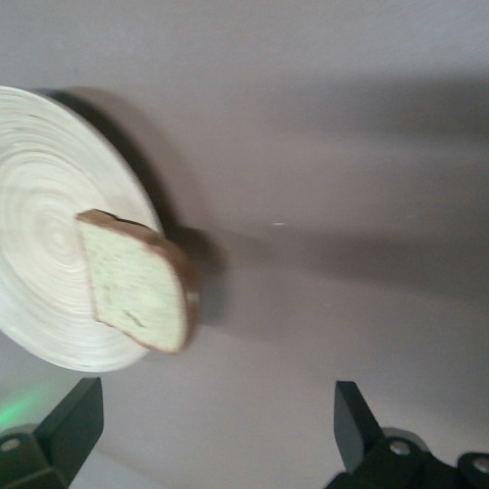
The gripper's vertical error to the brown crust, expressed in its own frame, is 47 millimetres up.
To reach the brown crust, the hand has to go left.
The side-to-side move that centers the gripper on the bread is 69 millimetres to the left.
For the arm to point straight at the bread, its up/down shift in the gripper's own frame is 20 millimetres up.
